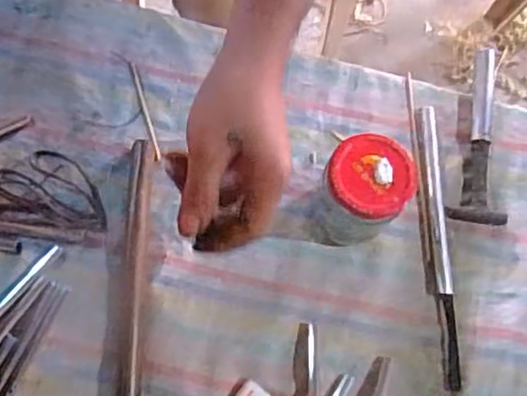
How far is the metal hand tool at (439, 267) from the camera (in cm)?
55.2
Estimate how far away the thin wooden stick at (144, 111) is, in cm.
58.3
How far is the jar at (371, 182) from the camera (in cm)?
51.4
